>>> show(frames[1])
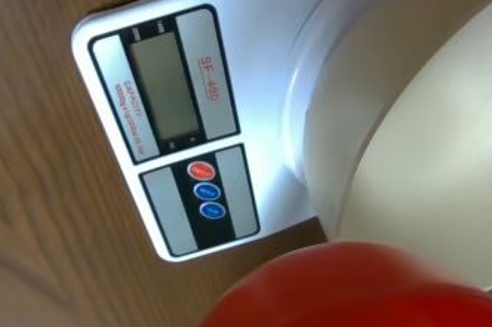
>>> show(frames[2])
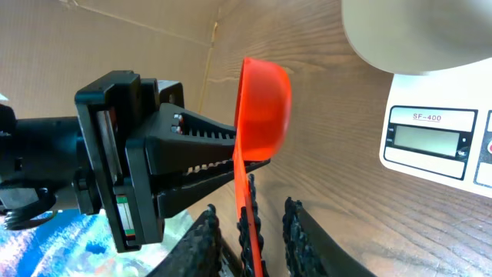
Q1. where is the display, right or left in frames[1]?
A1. left

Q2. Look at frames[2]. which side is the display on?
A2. right

